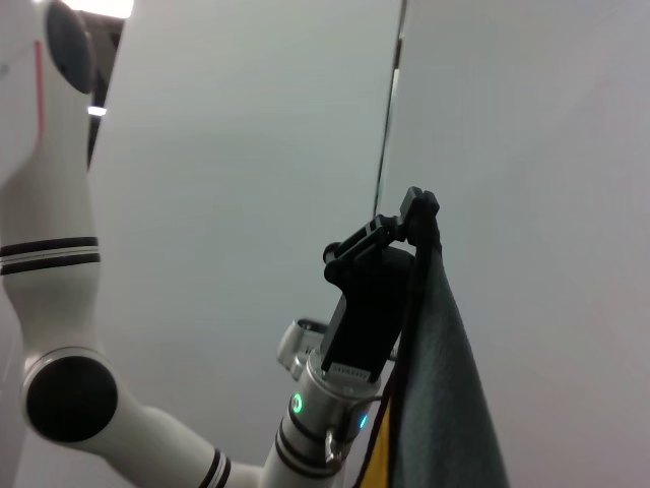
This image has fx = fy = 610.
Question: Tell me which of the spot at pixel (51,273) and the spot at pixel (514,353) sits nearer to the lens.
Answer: The spot at pixel (51,273)

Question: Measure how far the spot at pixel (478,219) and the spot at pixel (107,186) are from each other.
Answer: 495 millimetres

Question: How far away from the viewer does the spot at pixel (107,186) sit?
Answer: 819 millimetres

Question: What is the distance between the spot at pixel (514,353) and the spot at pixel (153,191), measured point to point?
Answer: 514 millimetres

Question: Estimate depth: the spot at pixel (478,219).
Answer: 822 millimetres

